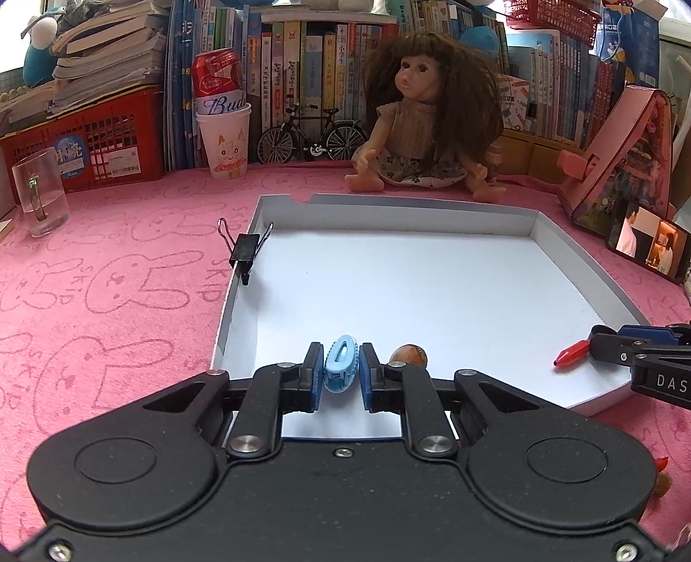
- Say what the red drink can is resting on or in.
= The red can is sitting in the top of a pale pink cup.
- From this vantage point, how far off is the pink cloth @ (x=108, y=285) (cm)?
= 21.5
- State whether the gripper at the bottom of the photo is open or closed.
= The gripper is mostly closed, with its fingers on either side of a small light blue object.
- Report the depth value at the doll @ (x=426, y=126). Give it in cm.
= 38.2
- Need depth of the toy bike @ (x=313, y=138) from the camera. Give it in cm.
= 46.7
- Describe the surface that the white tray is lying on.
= The tray is on a surface covered with a pink cloth that has a rabbit pattern.
